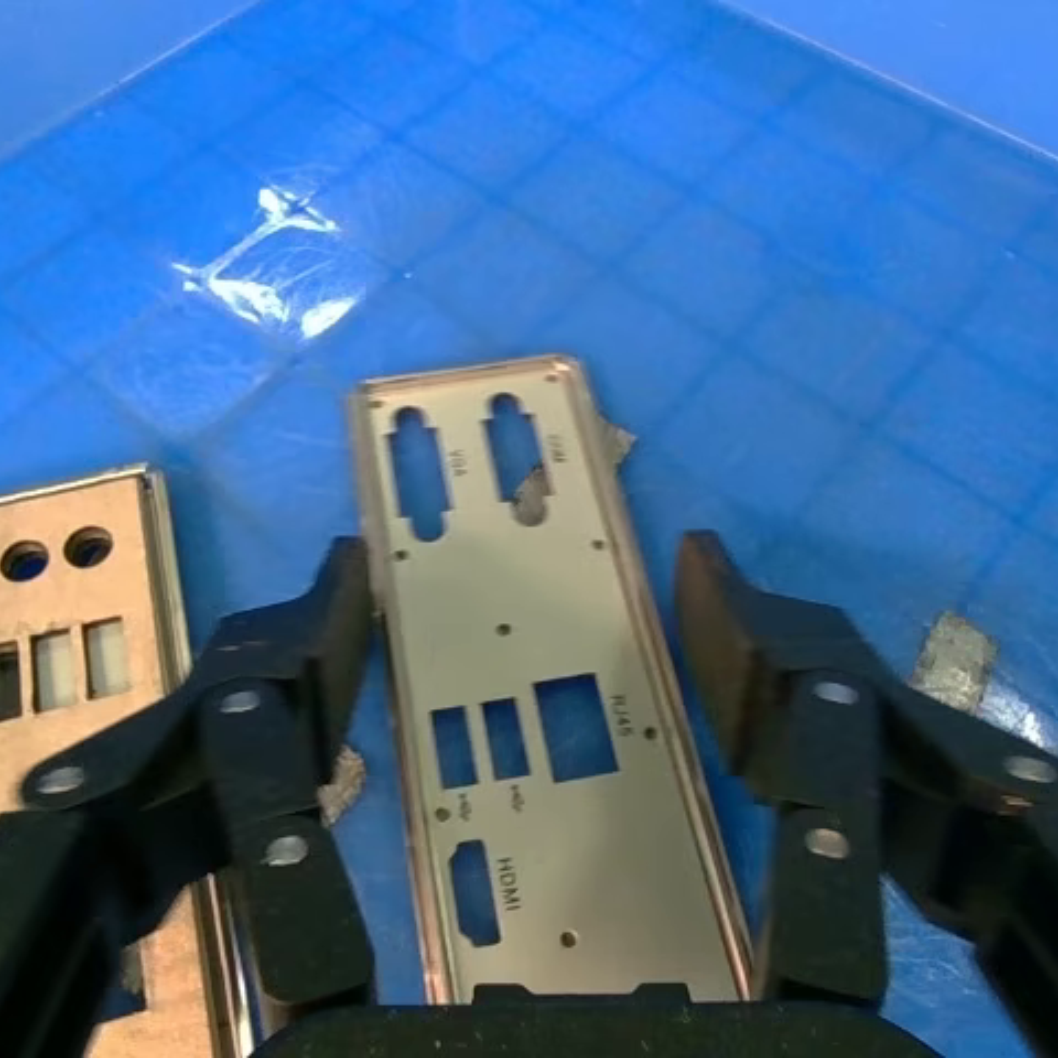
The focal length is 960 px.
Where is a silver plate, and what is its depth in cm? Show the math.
Position in the image: (545, 708)
Edges: (397, 711), (670, 673)
Size in pixels = sqrt((670 - 397)^2 + (711 - 673)^2) = 276 px
Actual size: about 4.7 cm
Depth = focal length * actual size / size in pixels = 960 * 4.7 / 276 = 16.3 cm
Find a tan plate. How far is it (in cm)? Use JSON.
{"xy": [18, 684], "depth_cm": 16.0}
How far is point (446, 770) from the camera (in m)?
0.16
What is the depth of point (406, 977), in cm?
14.7
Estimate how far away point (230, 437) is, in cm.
18.7
